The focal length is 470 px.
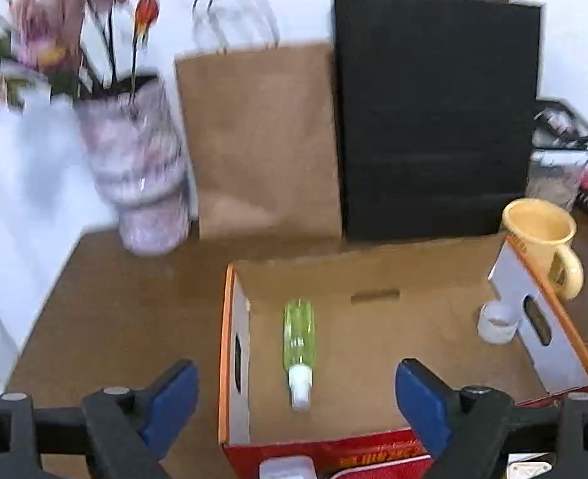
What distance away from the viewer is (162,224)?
0.65 metres

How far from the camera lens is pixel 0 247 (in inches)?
31.74

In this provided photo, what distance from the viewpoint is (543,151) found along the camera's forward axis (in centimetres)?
56.6

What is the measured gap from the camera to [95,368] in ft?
1.63

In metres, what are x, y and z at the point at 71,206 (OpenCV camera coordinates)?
(-0.387, -0.059, 0.752)

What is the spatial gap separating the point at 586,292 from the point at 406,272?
24.7 cm

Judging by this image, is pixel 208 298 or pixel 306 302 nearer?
pixel 306 302

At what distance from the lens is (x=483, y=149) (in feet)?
1.86

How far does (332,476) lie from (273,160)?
1.344 ft

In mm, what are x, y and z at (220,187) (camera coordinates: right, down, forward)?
(-105, -75, 664)

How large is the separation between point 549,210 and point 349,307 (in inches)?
11.50

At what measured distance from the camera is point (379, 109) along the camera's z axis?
54.8cm

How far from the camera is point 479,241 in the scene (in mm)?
519

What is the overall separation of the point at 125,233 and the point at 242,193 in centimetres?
18.2

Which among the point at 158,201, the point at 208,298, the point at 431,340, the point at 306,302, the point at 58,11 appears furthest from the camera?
the point at 158,201

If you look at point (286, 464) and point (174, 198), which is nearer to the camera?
point (286, 464)

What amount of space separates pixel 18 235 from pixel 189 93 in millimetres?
465

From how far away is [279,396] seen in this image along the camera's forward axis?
451 mm

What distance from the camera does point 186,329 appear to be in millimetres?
539

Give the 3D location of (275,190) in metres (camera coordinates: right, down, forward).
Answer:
(-0.026, -0.067, 0.642)

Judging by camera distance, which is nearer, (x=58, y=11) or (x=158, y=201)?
(x=58, y=11)

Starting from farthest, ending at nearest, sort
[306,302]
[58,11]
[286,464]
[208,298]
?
[208,298], [306,302], [58,11], [286,464]

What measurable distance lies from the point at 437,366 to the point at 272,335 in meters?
0.18
